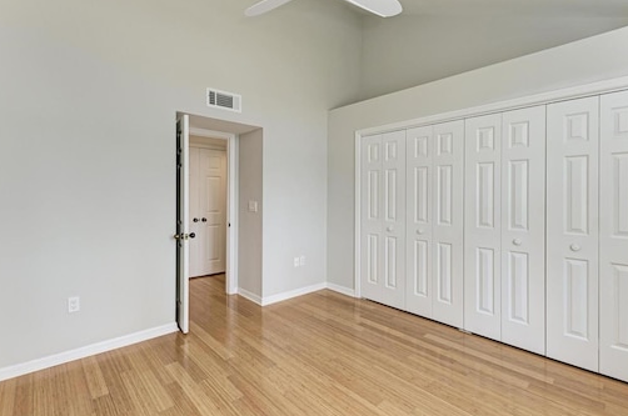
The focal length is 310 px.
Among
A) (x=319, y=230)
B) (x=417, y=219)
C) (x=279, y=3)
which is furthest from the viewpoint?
(x=319, y=230)

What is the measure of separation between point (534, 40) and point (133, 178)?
4.06 metres

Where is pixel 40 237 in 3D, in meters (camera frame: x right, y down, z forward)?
(-2.05, 0.22, 2.28)

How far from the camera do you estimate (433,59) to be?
12.7 ft

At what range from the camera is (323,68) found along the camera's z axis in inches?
165

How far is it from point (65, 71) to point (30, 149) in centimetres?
66

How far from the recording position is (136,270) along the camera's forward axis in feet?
9.12

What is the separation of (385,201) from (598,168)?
5.95 ft

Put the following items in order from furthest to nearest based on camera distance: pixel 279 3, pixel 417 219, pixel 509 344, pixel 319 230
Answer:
pixel 319 230
pixel 417 219
pixel 509 344
pixel 279 3

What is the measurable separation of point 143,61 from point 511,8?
140 inches

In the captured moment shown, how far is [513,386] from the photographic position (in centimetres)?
226

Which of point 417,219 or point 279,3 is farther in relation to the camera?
point 417,219

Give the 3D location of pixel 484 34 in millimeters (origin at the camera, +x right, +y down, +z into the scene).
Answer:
(1876, -1926, 3462)

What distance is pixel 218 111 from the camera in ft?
10.6

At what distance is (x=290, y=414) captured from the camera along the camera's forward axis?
6.32 ft

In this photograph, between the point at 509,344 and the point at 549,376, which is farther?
the point at 509,344

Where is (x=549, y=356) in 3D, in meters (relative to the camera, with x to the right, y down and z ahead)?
(1.84, 1.16, 2.61)

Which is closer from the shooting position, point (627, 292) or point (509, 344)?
point (627, 292)

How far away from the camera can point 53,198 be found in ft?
7.59

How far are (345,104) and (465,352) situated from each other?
3.31 meters

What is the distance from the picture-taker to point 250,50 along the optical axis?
3437 mm

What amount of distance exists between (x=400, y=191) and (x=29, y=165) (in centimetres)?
332

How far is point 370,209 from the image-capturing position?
3830 mm
